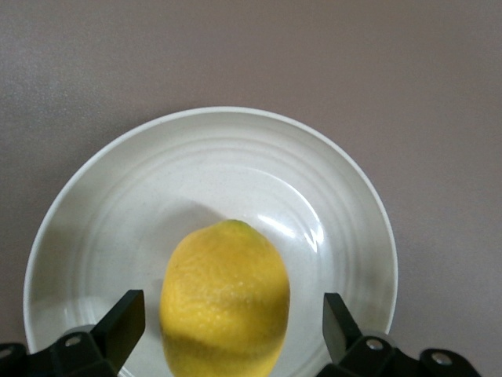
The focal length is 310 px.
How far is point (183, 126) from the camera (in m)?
0.154
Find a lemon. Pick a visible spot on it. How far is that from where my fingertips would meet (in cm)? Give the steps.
Where the fingertips would meet: at (234, 307), depth ≈ 16.4 cm
Lemon: at (225, 298), depth ≈ 12.1 cm
Forward = object depth − fingertip depth = 12.1 − 16.4 = -4.3 cm
Right of the fingertips ≈ -0.1 cm
Down from the fingertips ≈ -2.0 cm
Straight-line distance = √(forward² + right² + down²) = √((-4.3)² + (-0.1)² + (-2.0)²) = 4.7 cm
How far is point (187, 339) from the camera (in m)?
0.121
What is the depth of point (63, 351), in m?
0.098
